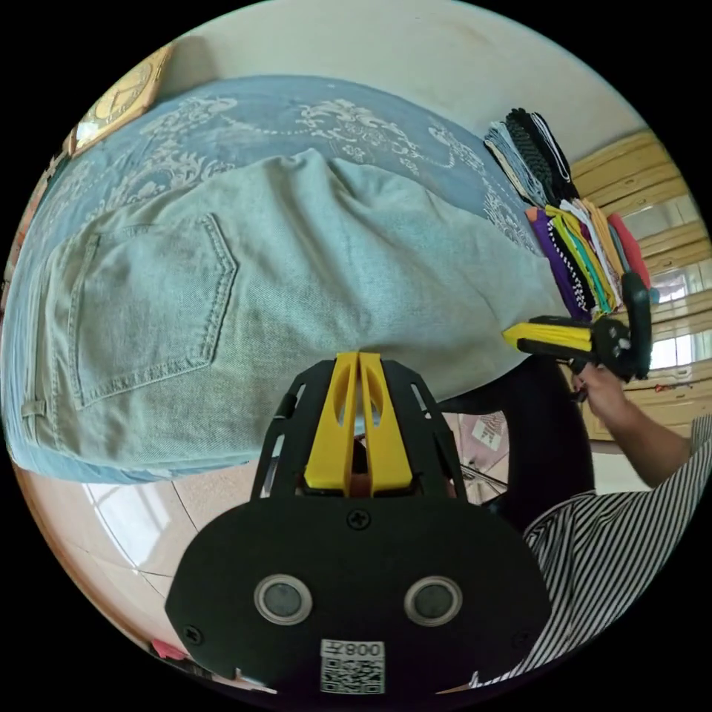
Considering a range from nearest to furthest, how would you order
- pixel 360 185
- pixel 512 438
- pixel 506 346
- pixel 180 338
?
pixel 180 338 < pixel 360 185 < pixel 506 346 < pixel 512 438

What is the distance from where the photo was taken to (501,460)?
176.7cm

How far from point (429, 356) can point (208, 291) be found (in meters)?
0.336

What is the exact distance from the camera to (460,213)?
0.404 metres

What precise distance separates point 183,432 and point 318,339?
0.667ft

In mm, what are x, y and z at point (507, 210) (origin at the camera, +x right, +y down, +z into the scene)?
(673, -693, 640)

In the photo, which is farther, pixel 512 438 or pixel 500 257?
pixel 512 438

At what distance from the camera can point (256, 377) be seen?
0.233 meters

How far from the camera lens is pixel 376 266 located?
297 mm

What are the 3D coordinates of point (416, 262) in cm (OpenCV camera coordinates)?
(9.9, -17.4, 32.7)

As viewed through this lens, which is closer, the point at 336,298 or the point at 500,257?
the point at 336,298

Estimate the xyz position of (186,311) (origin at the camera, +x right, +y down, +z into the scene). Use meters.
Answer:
(-0.227, -0.068, 0.212)

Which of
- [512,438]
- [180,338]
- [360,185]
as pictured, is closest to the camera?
[180,338]

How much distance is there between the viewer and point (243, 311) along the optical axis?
22.9 cm

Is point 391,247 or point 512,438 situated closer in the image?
point 391,247

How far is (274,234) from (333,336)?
0.558 feet

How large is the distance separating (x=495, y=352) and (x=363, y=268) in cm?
32.0

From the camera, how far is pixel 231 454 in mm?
195

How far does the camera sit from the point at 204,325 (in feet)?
0.689

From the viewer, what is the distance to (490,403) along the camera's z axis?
672 mm

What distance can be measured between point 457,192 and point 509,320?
18.12 inches

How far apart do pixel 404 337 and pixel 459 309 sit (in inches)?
5.51

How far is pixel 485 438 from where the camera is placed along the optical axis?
1.639 meters
